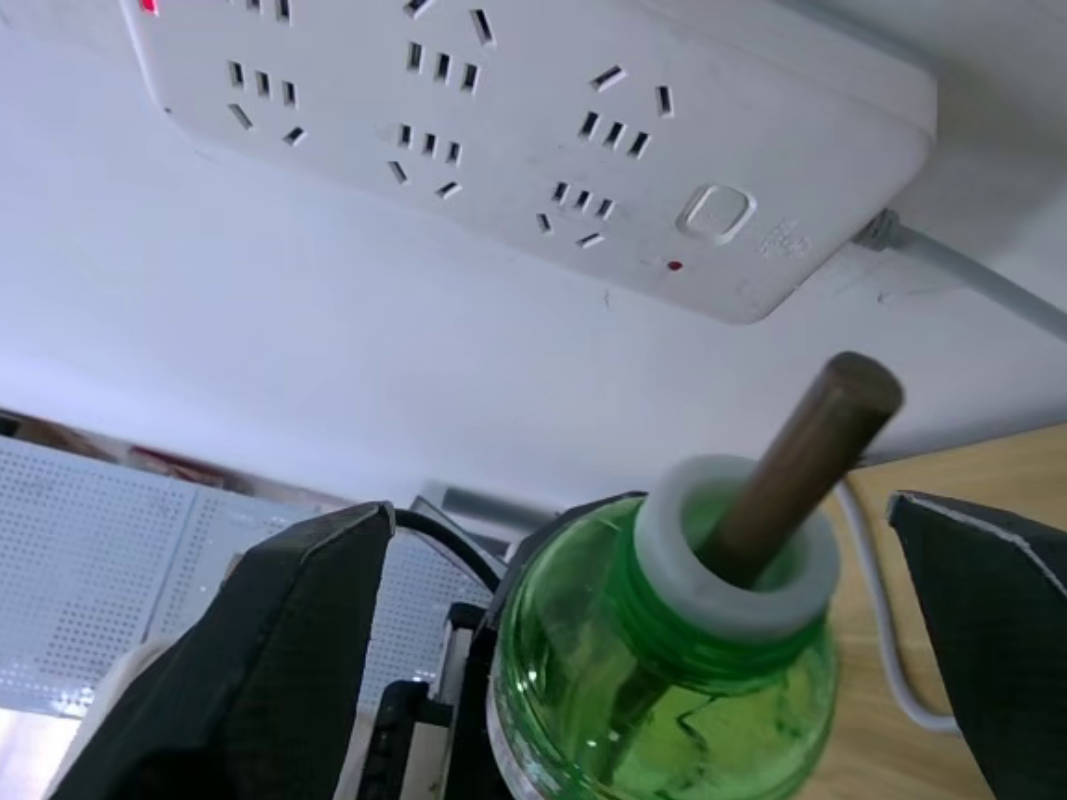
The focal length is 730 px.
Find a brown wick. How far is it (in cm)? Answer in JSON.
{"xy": [804, 466], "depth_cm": 6.9}
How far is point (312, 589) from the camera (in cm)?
7.6
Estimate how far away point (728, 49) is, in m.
0.148
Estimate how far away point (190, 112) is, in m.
0.186
